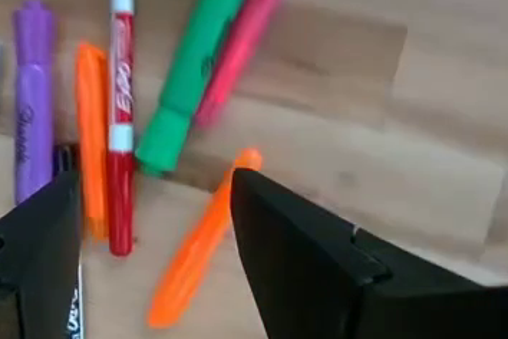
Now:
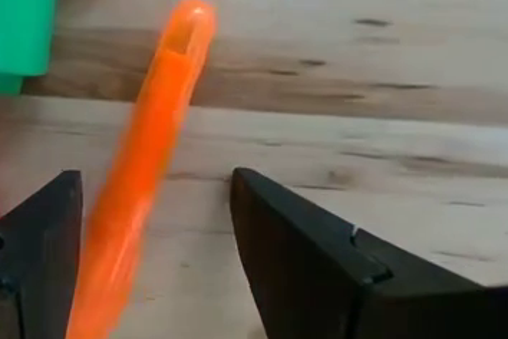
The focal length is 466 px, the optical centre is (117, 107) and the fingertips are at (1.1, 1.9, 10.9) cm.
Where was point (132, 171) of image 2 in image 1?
[208, 227]
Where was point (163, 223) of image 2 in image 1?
[220, 263]
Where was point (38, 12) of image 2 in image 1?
[177, 142]
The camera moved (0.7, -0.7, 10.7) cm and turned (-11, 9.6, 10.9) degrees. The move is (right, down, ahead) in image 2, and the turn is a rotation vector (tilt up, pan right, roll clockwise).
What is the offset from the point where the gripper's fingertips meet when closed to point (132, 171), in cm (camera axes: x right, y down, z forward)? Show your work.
Match in image 1: (208, 227)
Lens distortion: small
Without the rotation = (208, 227) rotated by (11, -9.6, -10.9) degrees = (139, 123)
Parallax in y = 123 − 171 = -48 px
Pixels from centre = 123 − 107 = 16 px
Depth = (focal length × move down − pixels from centre × move ahead) / parallax = (466 × (-0.7) − 16 × 10.7) / (-48) = (-326.2 − 171.2) / (-48) = -497.4 / (-48) = 10.4 cm
Right of the camera = (x − centre x) × depth / focal length = (132 − 117) × 10.4 / 466 = 0.3 cm
Down from the camera = (y − centre y) × depth / focal length = (171 − 107) × 10.4 / 466 = 1.4 cm
From the fingertips = (right, down, depth) − fingertips = (0.3, 1.4, 10.4) − (1.1, 1.9, 10.9) = (-0.8, -0.5, -0.5) cm
Between the fingers? yes
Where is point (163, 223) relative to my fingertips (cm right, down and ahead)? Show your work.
Match in image 1: (220, 263)
Lens distortion: small
Without the rotation = (220, 263) rotated by (11, -9.6, -10.9) degrees = (156, 153)
Parallax in y = 153 − 223 = -70 px
Pixels from centre = 153 − 107 = 46 px
Depth = (focal length × move down − pixels from centre × move ahead) / parallax = (466 × (-0.7) − 46 × 10.7) / (-70) = (-326.2 − 492.2) / (-70) = -818.4 / (-70) = 11.7 cm
Right of the camera = (x − centre x) × depth / focal length = (163 − 117) × 11.7 / 466 = 1.2 cm
Down from the camera = (y − centre y) × depth / focal length = (223 − 107) × 11.7 / 466 = 2.9 cm
From the fingertips = (right, down, depth) − fingertips = (1.2, 2.9, 11.7) − (1.1, 1.9, 10.9) = (0.1, 1.0, 0.8) cm
Between the fingers? maybe
